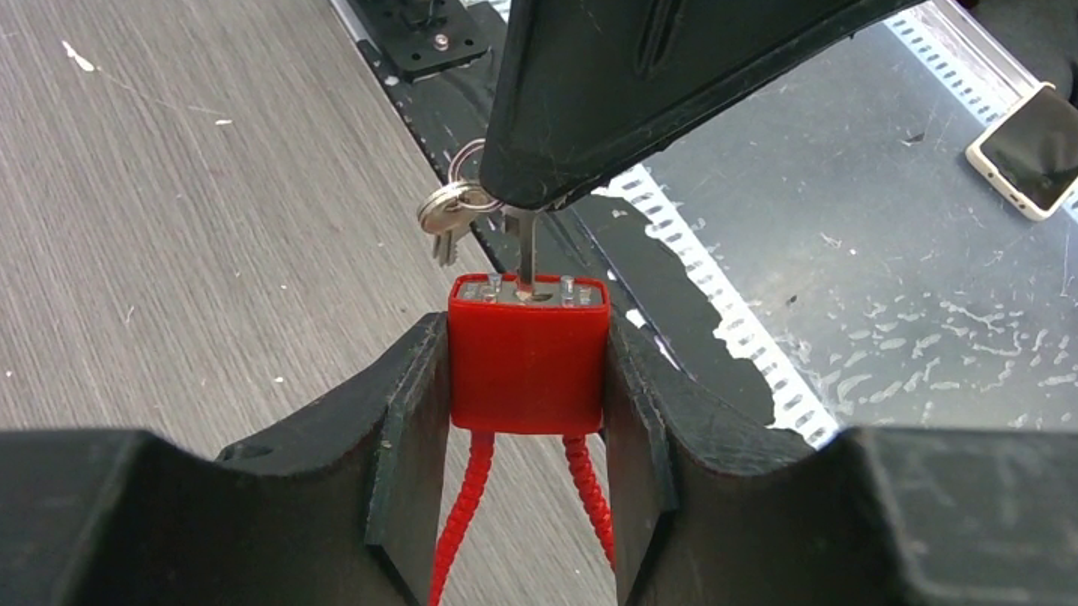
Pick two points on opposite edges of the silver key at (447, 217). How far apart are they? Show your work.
Real span: about 1.0 cm
Edges: (424, 203), (468, 230)
Apparent span = sqrt((468 - 424)^2 + (230 - 203)^2) = 52 px
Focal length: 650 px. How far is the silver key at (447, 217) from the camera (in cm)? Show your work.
Depth = focal length * real span / apparent span = 650 * 1.0 / 52 = 12.5 cm
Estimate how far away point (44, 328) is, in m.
0.297
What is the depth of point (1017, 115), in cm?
56.2
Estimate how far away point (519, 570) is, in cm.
30.1
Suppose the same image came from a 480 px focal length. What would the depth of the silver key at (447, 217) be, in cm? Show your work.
Depth = focal length * real span / apparent span = 480 * 1.0 / 52 = 9.2 cm
